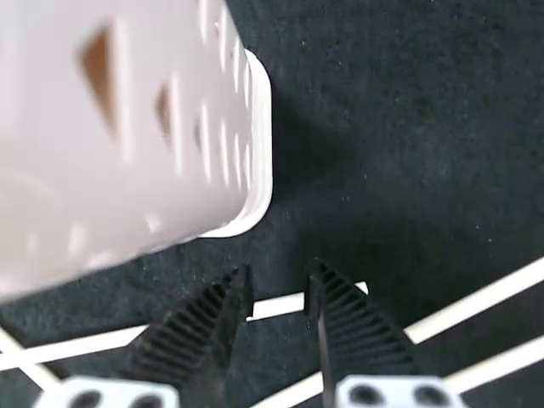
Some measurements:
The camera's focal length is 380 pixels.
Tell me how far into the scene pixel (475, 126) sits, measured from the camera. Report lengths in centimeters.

12.9

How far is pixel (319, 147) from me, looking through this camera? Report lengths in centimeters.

13.6

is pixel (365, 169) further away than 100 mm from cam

yes

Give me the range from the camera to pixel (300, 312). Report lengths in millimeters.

141

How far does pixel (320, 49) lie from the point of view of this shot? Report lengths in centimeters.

13.3

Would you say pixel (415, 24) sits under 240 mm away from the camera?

yes

